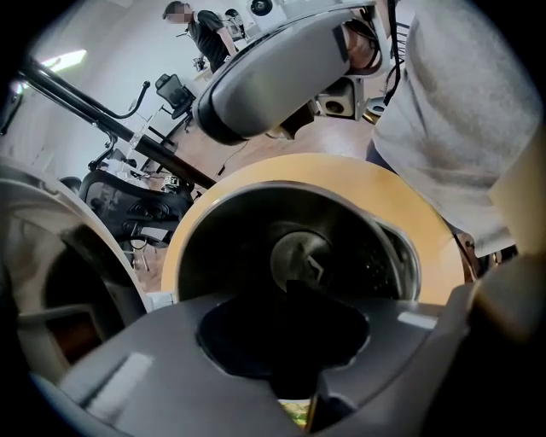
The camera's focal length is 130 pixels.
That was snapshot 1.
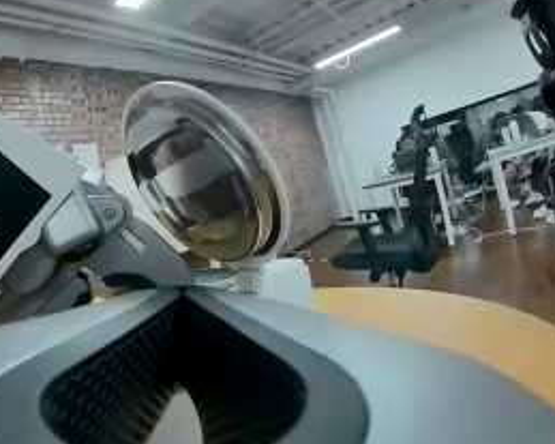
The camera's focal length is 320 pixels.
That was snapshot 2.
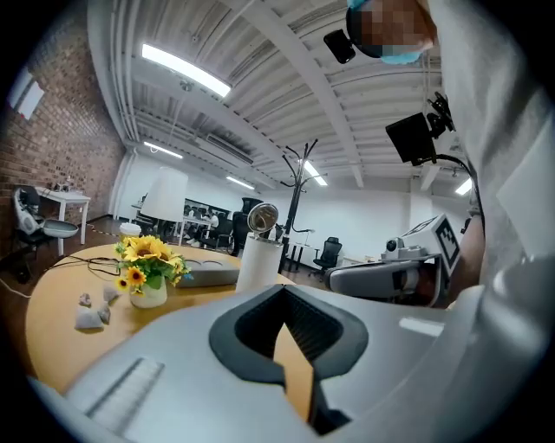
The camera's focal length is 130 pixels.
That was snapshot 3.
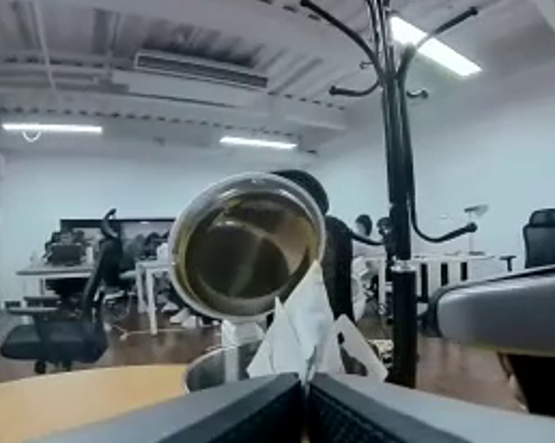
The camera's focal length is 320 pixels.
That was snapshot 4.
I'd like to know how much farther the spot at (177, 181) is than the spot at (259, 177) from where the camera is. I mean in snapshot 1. about 463 millimetres
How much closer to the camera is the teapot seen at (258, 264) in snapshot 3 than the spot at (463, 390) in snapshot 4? 1347 millimetres
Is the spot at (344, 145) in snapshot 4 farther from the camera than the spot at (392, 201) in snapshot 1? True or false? true
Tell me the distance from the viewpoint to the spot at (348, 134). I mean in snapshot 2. about 5129 millimetres
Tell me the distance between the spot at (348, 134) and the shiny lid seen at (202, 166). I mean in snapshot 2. about 5267 millimetres
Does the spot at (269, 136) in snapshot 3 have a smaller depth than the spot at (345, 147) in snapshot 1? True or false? false
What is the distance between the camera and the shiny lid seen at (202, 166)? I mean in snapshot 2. about 171 millimetres
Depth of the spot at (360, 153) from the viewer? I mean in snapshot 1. about 1006 millimetres
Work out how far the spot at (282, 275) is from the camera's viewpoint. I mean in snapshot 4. about 276 millimetres
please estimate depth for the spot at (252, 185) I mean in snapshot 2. about 161 millimetres
